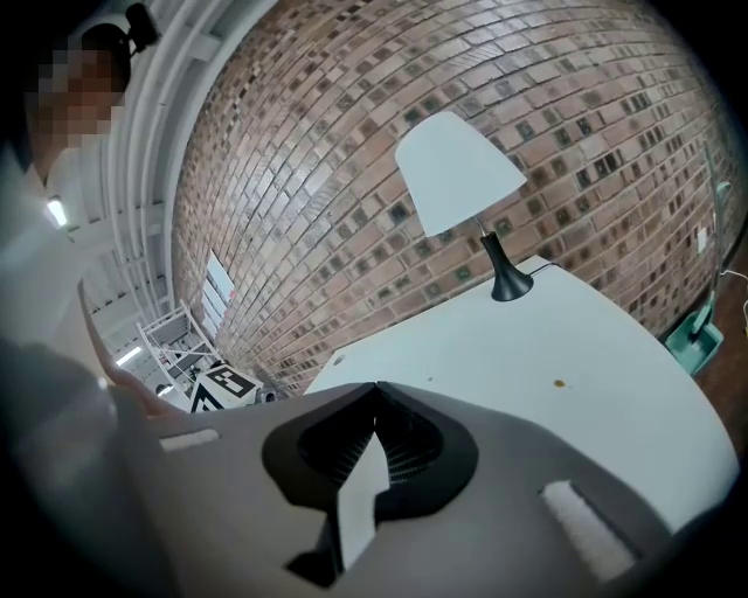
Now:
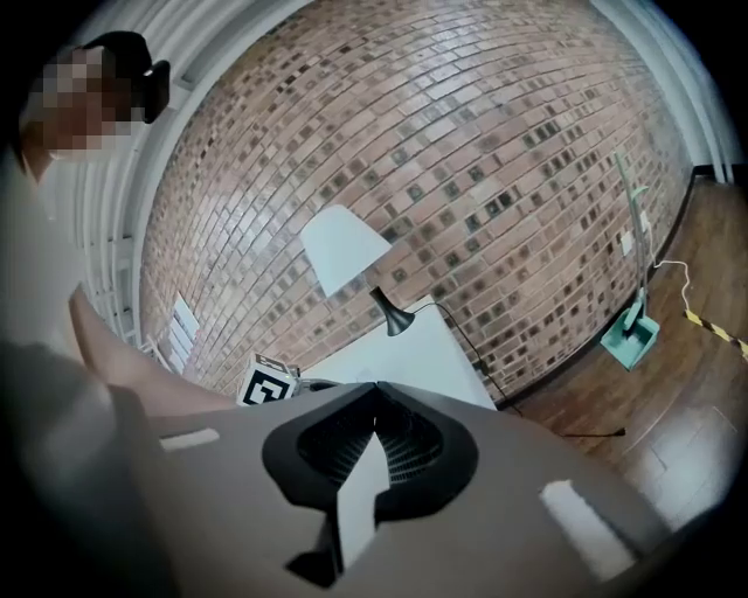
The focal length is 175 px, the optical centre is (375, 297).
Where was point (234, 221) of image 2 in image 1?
[281, 156]
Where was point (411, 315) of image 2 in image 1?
[528, 277]
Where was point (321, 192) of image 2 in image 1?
[406, 115]
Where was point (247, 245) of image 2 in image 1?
[297, 184]
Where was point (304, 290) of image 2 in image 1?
[372, 239]
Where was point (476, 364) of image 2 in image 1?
hidden
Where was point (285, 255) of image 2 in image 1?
[350, 193]
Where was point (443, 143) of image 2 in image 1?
[549, 86]
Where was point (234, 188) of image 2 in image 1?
[283, 120]
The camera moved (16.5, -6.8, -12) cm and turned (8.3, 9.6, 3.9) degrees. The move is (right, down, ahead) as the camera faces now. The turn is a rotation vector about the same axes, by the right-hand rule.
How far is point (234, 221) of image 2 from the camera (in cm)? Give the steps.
In image 1: (281, 156)
Lens distortion: too large to triangulate
Depth ~ 59.2 cm
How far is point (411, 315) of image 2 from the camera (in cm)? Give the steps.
In image 1: (528, 277)
Lens distortion: too large to triangulate
Depth ~ 47.6 cm
